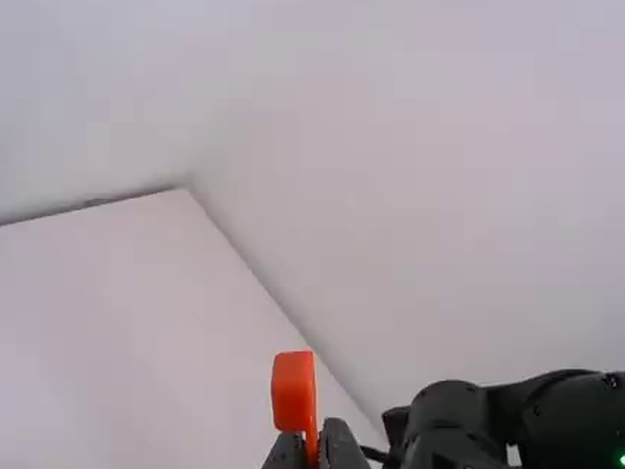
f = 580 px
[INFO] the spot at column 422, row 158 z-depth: 0.891 m
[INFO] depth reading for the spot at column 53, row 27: 0.467 m
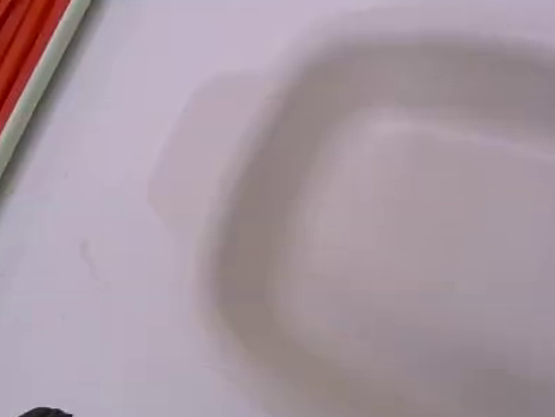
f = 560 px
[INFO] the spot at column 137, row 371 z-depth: 0.216 m
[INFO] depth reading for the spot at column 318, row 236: 0.211 m
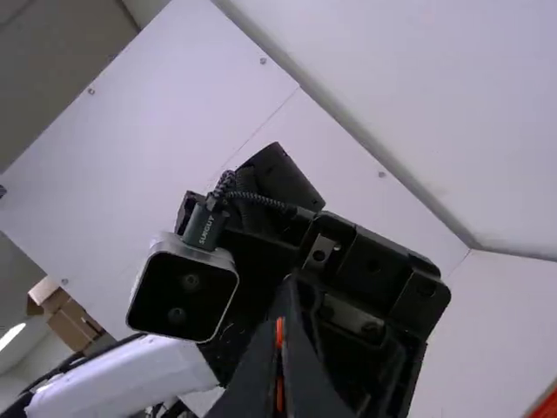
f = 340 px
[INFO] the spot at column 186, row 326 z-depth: 0.157 m
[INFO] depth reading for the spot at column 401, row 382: 0.125 m
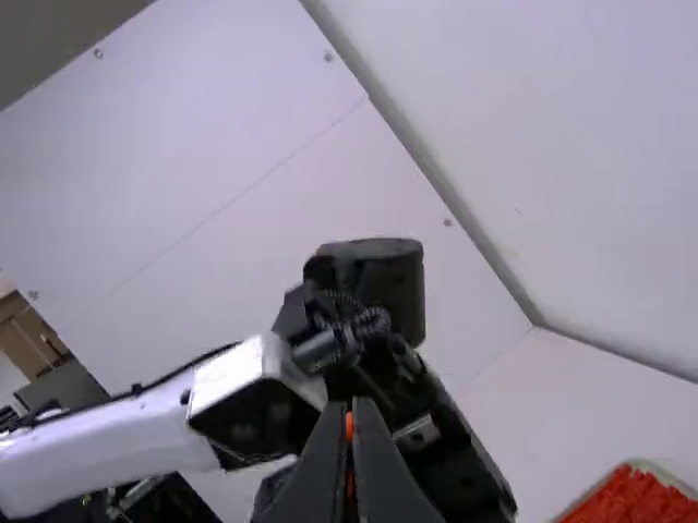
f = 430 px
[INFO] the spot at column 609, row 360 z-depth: 0.707 m
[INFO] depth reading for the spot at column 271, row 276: 0.858 m
